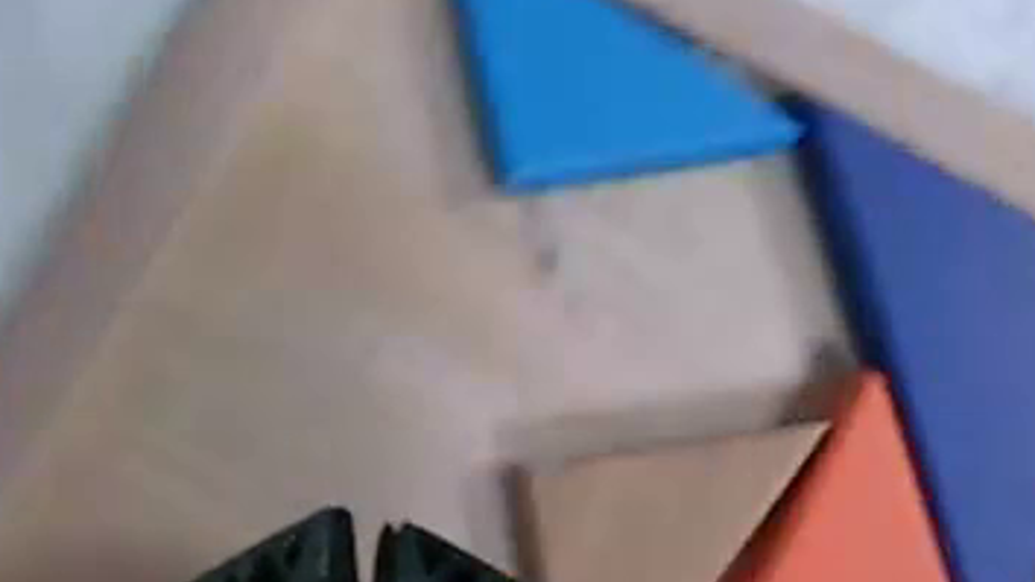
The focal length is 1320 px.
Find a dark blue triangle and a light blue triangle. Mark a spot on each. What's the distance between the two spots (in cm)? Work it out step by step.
Dark blue triangle: pixel (995, 367), depth ≈ 15.0 cm
Light blue triangle: pixel (594, 80), depth ≈ 15.4 cm
Gap in the image plane ≈ 5.5 cm
Depth gap = 15.4 − 15.0 = 0.4 cm
Total distance = √(gap in the image plane² + depth gap²) = √(5.5² + 0.4²) = 5.5 cm
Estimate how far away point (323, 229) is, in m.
0.16
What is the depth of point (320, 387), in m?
0.16
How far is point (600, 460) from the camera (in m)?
0.15
